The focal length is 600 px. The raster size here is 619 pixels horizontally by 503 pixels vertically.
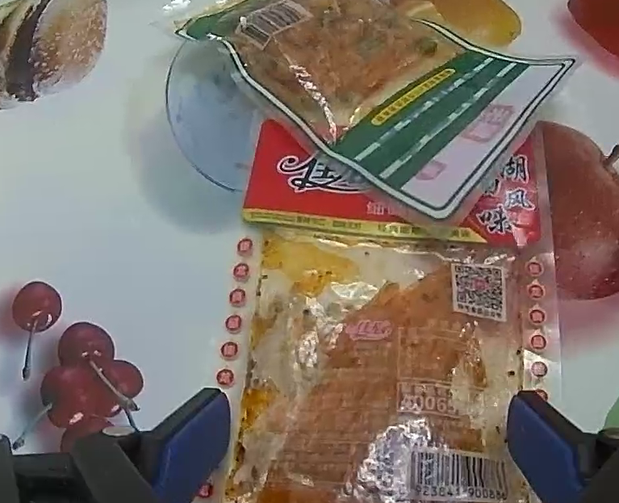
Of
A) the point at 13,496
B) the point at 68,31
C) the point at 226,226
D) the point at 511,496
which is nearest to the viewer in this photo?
the point at 13,496

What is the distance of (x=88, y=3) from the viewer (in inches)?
11.23

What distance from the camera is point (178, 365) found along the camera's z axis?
0.579 ft

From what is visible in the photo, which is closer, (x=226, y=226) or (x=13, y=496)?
(x=13, y=496)

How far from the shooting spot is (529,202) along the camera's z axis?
212 mm

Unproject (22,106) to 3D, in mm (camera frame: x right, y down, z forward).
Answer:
(-129, -64, 244)

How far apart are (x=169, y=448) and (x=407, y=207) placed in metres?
0.13

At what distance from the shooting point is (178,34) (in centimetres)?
26.8

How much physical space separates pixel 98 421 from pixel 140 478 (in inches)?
3.57

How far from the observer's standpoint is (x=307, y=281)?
7.58 inches

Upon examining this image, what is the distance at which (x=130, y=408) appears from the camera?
0.551ft

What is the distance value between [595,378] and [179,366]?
0.421ft

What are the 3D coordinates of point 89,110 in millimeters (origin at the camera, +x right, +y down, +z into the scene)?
(-94, -60, 241)

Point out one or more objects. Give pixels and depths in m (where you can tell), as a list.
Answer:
- clear spicy snack pack [380, 392]
- fruit-print desk [49, 207]: 0.211 m
- green snack pack [364, 77]: 0.237 m

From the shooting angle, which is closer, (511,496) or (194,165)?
(511,496)

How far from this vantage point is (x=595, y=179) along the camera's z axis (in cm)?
21.9

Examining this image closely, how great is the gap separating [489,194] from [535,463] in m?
0.12

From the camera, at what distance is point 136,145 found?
0.23 m
